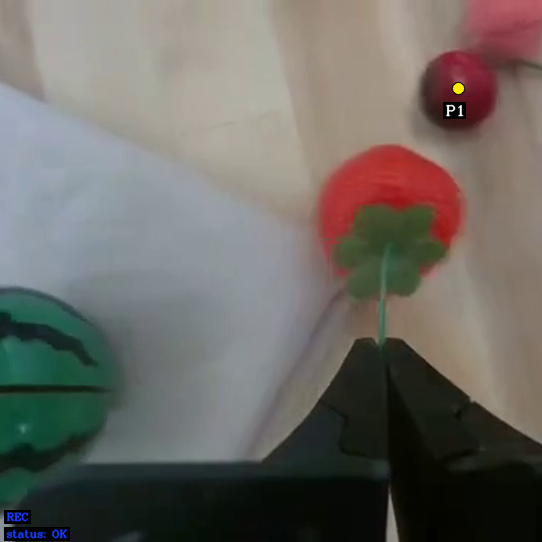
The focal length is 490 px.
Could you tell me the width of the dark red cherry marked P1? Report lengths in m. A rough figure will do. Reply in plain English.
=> Around 0.02 m across.
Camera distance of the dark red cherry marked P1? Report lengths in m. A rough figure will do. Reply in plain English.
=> It's 0.15 m away.
